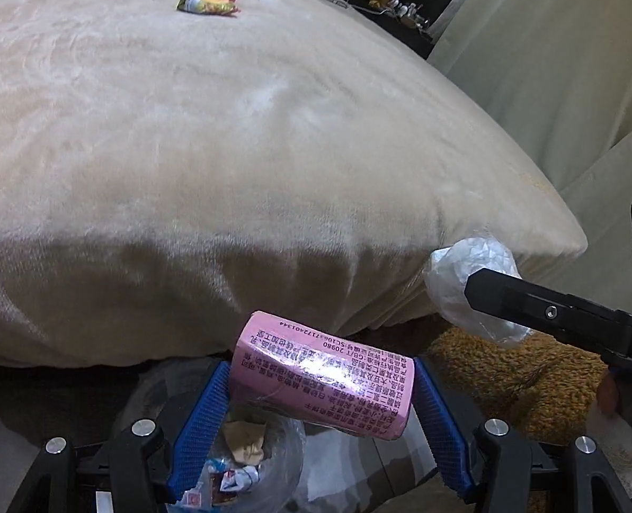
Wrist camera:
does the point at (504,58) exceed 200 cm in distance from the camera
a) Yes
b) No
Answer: b) No
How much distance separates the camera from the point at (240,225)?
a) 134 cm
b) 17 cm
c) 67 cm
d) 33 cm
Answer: b) 17 cm
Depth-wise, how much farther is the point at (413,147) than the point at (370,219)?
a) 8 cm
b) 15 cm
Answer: a) 8 cm
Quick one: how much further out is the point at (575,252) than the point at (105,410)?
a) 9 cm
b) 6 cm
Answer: a) 9 cm
